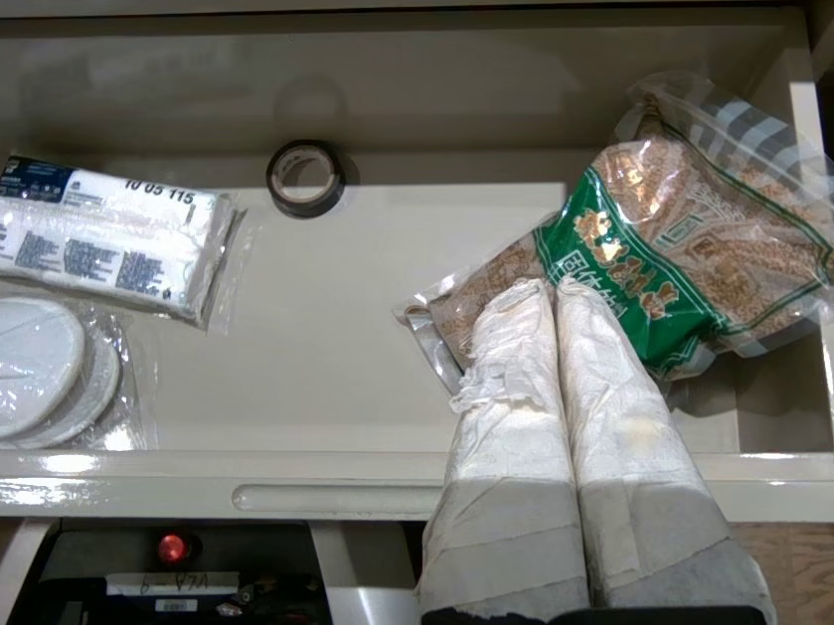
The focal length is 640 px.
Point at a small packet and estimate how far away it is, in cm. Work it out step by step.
Pixel: (100, 238)
Opposite edges: (89, 294), (117, 177)
Size in the image = √((117 − 89)² + (294 − 177)²) = 120 px
Physical size ≈ 9.4 cm
Distance = focal length × physical size ÷ size in the image = 640 × 9.4 ÷ 120 = 50.1 cm
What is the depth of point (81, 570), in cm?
60.7
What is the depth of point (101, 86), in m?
0.444
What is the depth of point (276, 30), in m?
0.385
